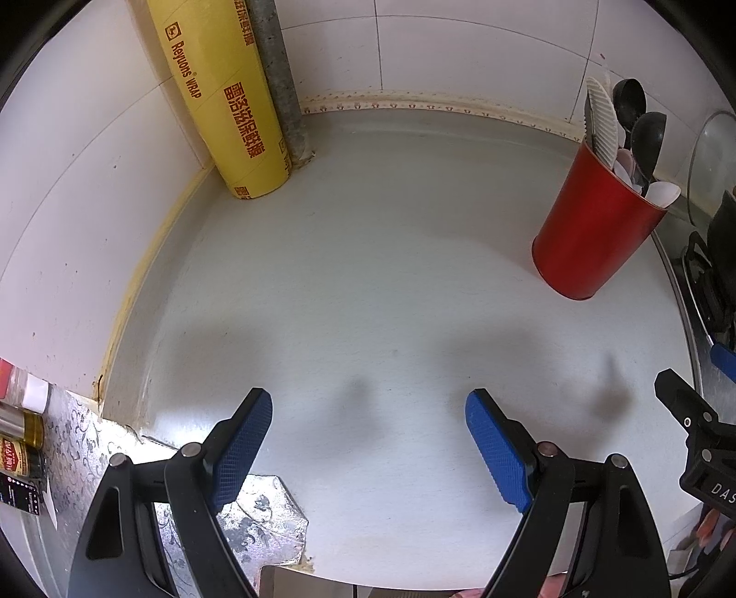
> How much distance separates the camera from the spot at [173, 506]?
46 mm
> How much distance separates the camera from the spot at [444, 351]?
213 mm
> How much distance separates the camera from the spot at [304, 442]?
192 mm
